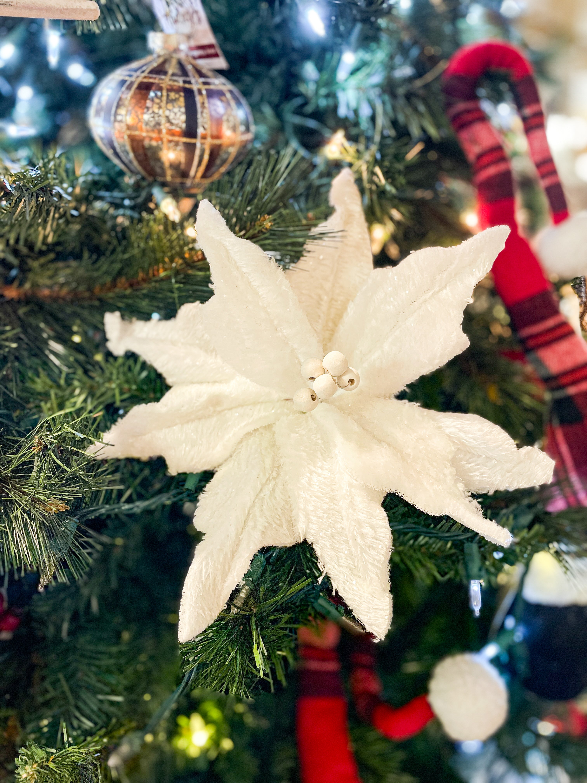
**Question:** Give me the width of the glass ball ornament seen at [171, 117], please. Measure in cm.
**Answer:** Best guess: 10.2 cm.

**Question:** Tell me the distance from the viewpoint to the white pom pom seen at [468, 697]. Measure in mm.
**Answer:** Depth: 492 mm.

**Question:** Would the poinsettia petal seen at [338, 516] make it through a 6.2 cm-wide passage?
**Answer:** yes

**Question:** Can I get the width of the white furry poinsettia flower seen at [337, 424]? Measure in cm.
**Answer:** 23.8 cm

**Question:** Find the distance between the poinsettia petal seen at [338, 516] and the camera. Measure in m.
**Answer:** Depth: 0.353 m.

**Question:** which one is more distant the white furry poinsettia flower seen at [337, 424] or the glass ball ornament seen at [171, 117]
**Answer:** The glass ball ornament, by depth.

